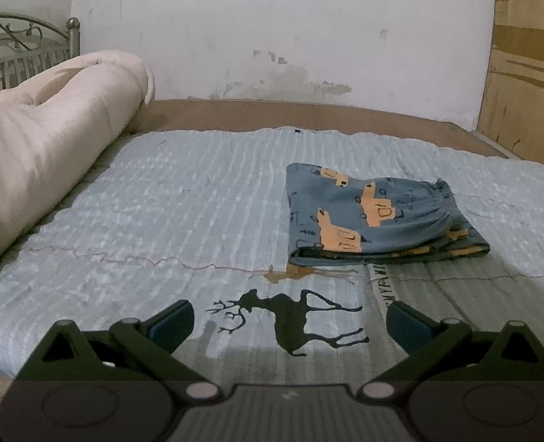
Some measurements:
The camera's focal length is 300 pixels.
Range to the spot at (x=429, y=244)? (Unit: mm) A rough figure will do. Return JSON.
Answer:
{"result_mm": 272}
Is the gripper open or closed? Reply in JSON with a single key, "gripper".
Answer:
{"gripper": "open"}
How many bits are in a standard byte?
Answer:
Eight
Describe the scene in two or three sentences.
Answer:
A folded blue-grey cloth with orange patterns lies on a wide surface covered by a pale grey printed sheet. Cream padded bedding rests along the left side near a metal railing, and a white wall with worn patches is behind. Two black gripper fingers reach in from the bottom of the view.
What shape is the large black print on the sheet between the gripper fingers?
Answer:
An antlered animal, like a deer
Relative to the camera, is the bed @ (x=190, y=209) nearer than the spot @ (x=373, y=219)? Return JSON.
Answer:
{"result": false}
